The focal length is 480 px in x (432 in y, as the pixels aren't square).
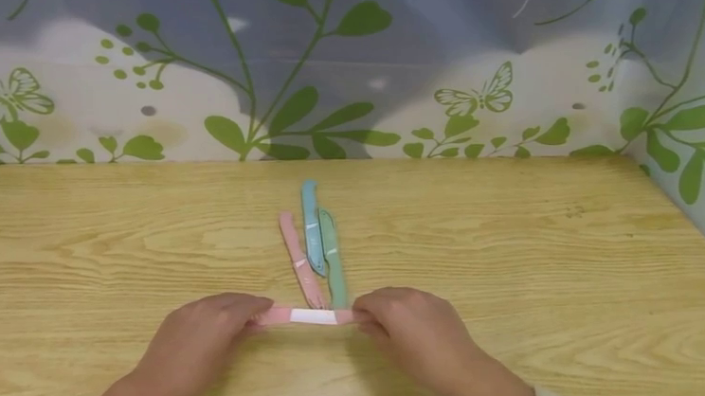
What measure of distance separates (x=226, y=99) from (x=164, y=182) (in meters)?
0.176

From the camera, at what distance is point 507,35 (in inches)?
22.33

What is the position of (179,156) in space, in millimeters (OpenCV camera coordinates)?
(-256, -67, 689)

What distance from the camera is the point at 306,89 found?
60.2 cm

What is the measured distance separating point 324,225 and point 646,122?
1.669ft

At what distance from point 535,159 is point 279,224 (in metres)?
0.434

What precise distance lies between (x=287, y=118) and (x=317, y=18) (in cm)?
17.7

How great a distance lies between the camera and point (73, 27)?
0.489 meters

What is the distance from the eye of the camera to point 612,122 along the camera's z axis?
72.2 cm

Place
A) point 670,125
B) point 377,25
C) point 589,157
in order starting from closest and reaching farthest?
point 377,25
point 670,125
point 589,157

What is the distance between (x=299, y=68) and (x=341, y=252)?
0.852 ft

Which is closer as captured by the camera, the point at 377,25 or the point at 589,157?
the point at 377,25

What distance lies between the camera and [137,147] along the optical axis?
651 mm

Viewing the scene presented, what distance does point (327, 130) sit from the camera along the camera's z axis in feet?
2.199

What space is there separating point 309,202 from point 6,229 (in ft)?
1.256

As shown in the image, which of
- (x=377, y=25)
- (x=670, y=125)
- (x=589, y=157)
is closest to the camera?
(x=377, y=25)

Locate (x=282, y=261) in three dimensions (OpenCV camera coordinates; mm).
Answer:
(-85, 84, 587)

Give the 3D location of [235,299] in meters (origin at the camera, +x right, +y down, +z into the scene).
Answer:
(-0.106, 0.101, 0.439)

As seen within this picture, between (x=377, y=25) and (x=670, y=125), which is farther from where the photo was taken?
(x=670, y=125)

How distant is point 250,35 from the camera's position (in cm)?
52.2

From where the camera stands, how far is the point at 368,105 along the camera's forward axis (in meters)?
0.639

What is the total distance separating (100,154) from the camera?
0.669m
